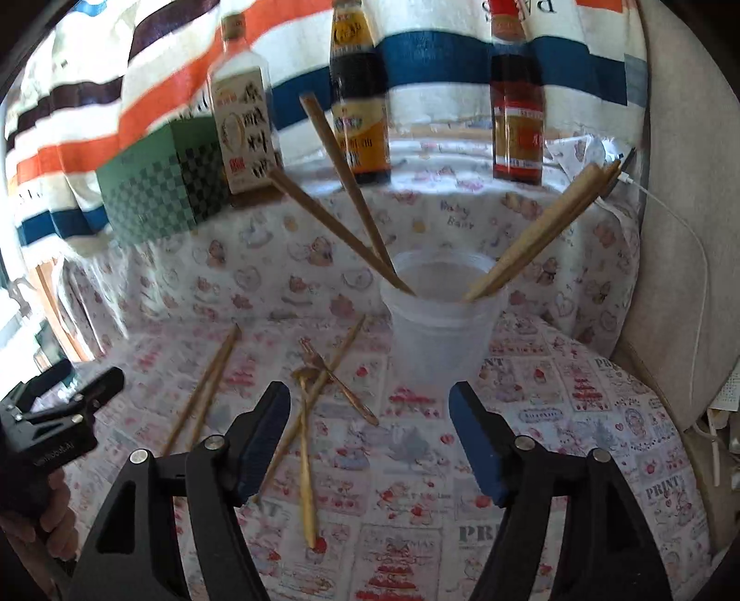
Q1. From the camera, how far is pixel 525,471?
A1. The z-distance from the camera to pixel 525,471 is 0.059 m.

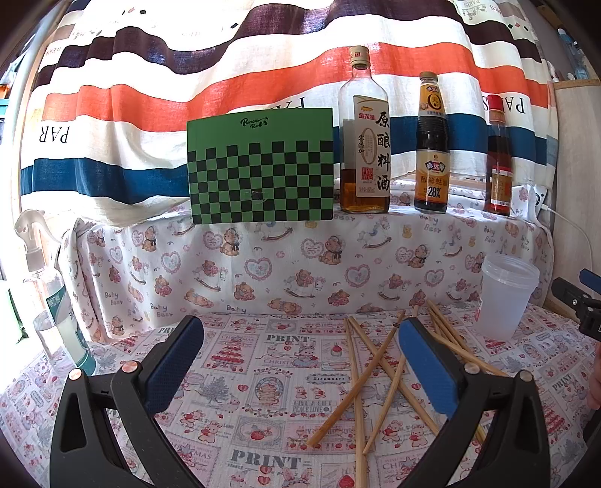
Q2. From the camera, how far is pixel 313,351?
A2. The z-distance from the camera to pixel 313,351 is 0.255 m.

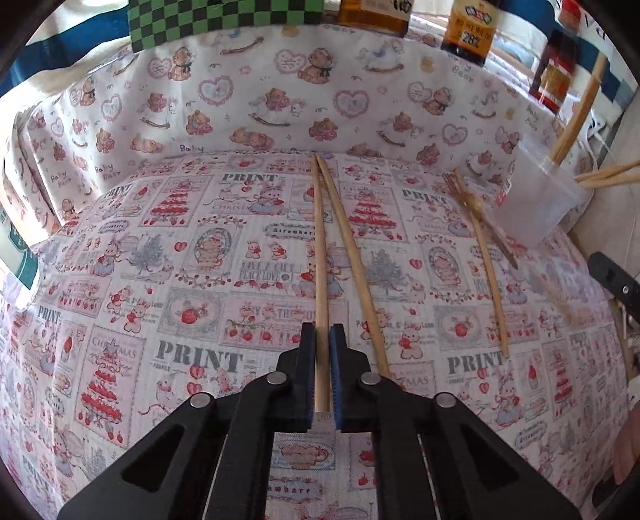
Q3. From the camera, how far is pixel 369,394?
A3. The z-distance from the camera to pixel 369,394 is 0.073 m.

